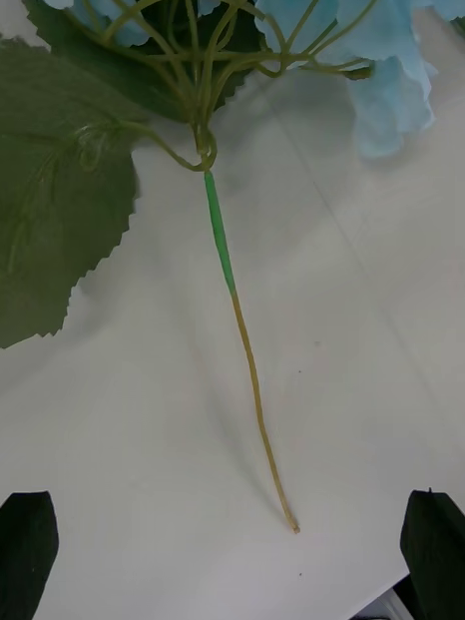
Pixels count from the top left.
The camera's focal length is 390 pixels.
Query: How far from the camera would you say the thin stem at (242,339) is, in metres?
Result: 0.184 m
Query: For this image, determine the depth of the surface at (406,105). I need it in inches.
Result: 5.0 in
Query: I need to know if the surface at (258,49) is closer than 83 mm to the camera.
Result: no
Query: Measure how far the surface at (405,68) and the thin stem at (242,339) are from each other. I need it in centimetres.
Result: 12.0 cm
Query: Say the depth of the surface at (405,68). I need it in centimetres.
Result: 11.9 cm
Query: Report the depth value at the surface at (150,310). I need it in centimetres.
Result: 17.1 cm
